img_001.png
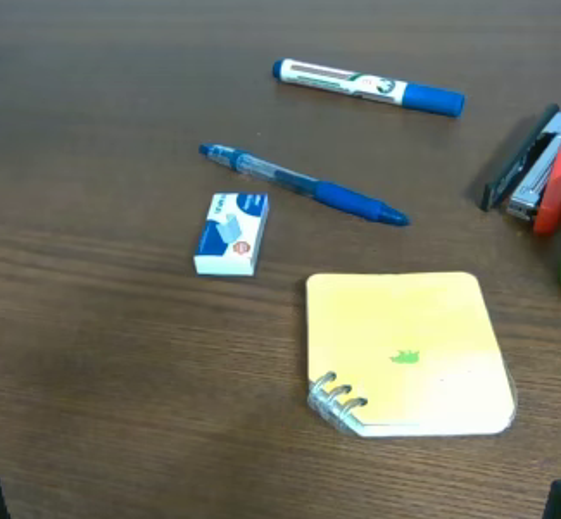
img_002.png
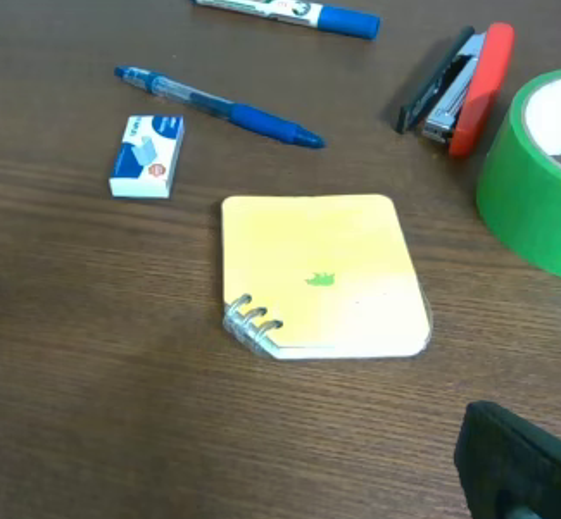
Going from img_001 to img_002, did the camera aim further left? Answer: no
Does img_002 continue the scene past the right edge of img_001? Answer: yes
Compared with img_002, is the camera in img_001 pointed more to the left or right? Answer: left
